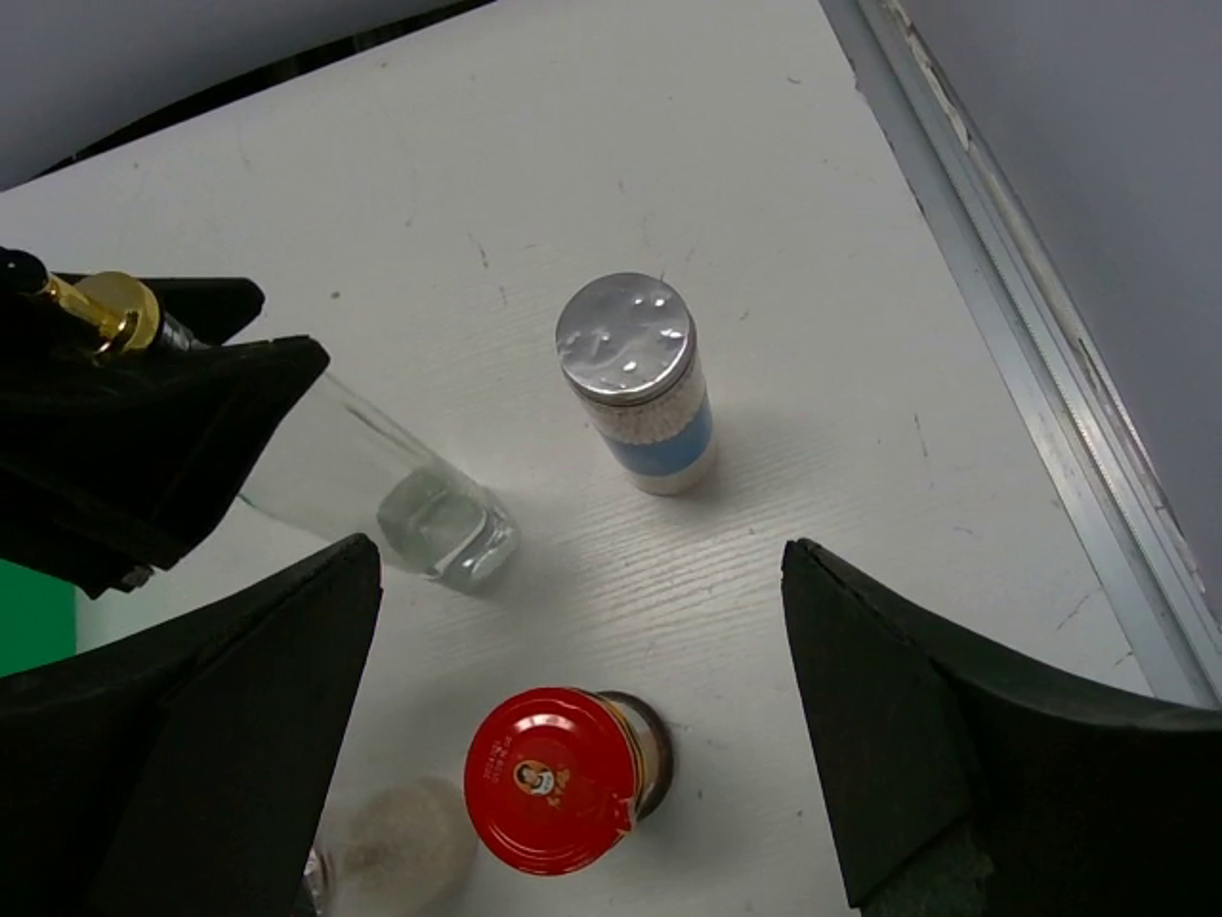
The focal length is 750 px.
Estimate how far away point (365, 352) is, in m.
0.510
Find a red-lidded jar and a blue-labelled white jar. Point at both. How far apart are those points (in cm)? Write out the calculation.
Red-lidded jar: at (569, 765), depth ≈ 27.4 cm
Blue-labelled white jar: at (625, 333), depth ≈ 30.5 cm
Difference across the image ≈ 16.5 cm
Depth difference = 30.5 - 27.4 = 3.1 cm
Total distance = √(difference across the image² + depth difference²) = √(16.5² + 3.1²) = 16.8 cm
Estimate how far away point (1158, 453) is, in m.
0.415
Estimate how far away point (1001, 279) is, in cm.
45.7
